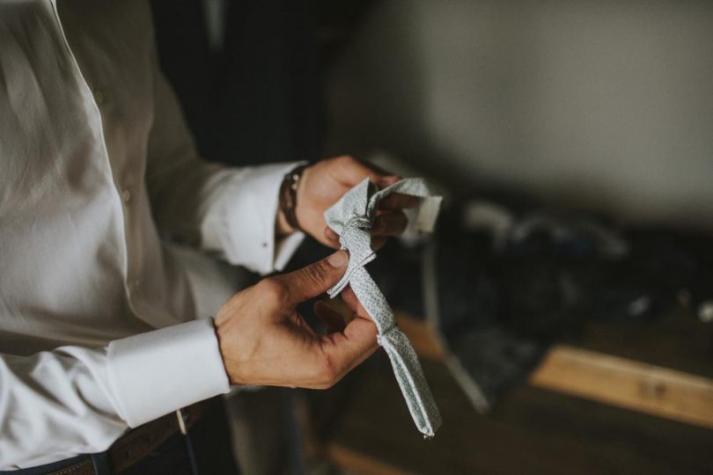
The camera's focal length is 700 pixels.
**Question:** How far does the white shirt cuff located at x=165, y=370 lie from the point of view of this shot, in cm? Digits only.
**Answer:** 43.8

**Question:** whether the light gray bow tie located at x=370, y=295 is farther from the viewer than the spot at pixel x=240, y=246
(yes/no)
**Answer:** No

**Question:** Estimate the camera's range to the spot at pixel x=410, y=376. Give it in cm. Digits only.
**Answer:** 42.9

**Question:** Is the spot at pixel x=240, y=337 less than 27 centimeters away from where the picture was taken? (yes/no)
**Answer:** No

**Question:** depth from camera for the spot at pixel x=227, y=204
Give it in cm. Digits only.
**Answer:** 58.7

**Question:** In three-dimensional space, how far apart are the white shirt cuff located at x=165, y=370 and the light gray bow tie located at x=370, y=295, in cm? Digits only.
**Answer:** 13.6

